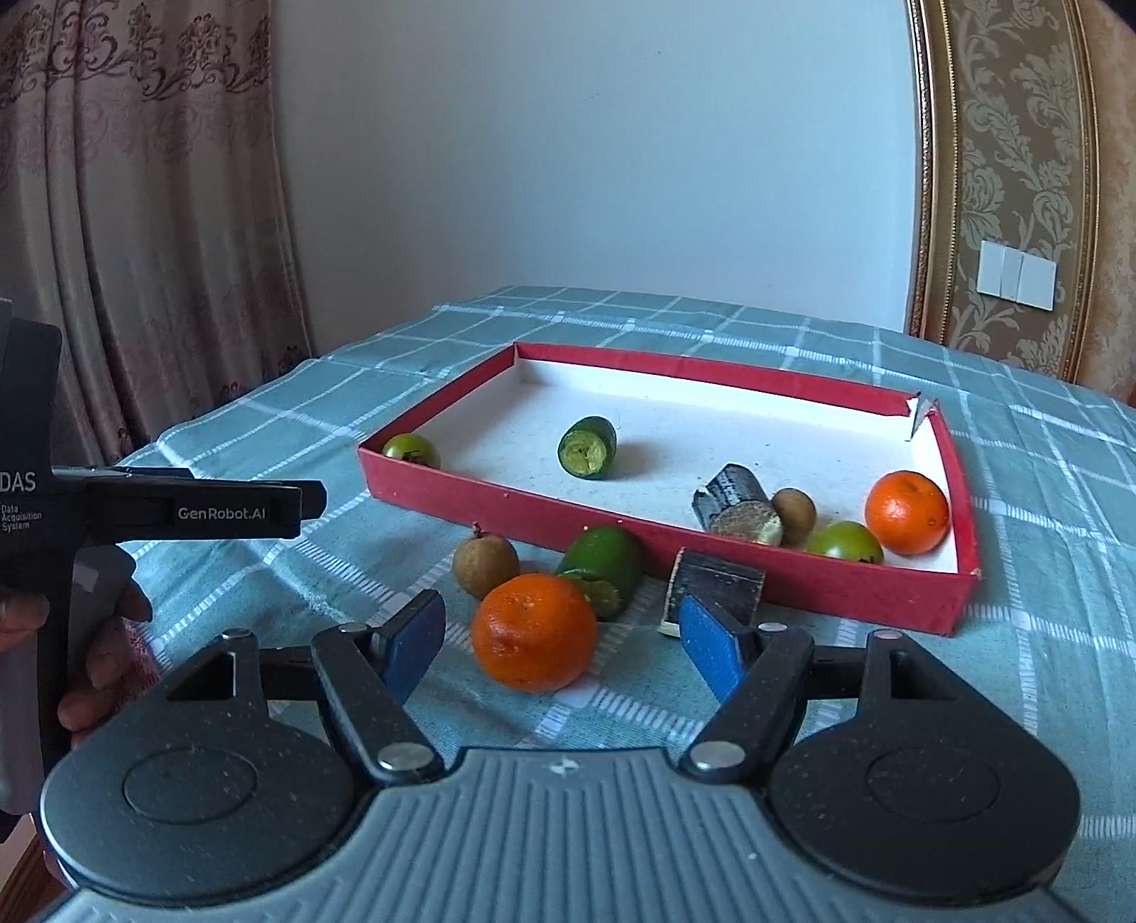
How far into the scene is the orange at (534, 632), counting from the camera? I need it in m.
Roughly 0.168m.
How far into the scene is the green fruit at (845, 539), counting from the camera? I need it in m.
Roughly 0.195m.
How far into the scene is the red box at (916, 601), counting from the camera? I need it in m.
Roughly 0.177m.
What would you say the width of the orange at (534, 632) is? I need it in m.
The orange at (534, 632): about 0.043m.
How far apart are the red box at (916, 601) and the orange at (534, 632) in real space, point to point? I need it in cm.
Looks like 15.3cm.
